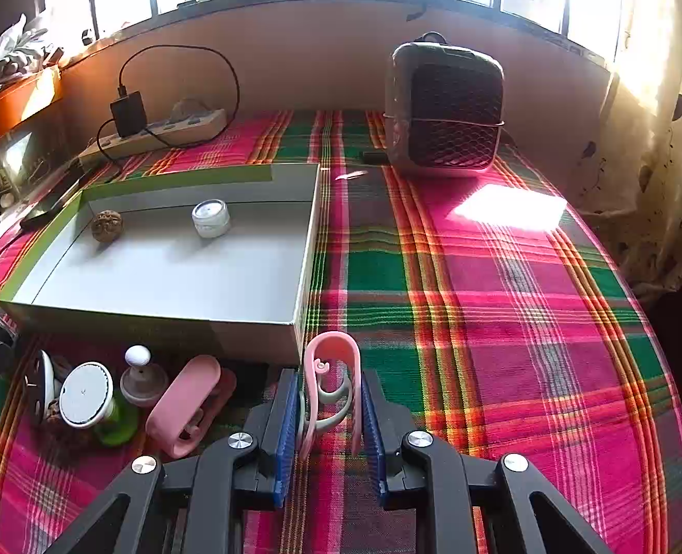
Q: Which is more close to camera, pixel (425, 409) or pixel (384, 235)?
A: pixel (425, 409)
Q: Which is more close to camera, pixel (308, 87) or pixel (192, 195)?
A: pixel (192, 195)
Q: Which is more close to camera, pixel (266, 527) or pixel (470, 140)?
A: pixel (266, 527)
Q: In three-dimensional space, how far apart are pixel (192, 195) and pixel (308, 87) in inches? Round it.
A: 12
